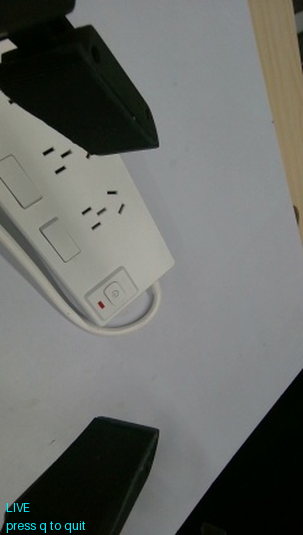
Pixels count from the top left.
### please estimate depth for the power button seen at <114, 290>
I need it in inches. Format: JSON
{"value_in": 8}

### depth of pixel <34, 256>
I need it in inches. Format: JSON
{"value_in": 7}

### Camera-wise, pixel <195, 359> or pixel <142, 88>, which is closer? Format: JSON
{"value": "pixel <142, 88>"}

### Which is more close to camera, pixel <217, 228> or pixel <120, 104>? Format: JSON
{"value": "pixel <120, 104>"}

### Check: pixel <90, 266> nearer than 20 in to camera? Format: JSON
{"value": true}

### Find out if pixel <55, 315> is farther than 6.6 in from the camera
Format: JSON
{"value": true}

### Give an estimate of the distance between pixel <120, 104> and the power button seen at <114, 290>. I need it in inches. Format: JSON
{"value_in": 6}

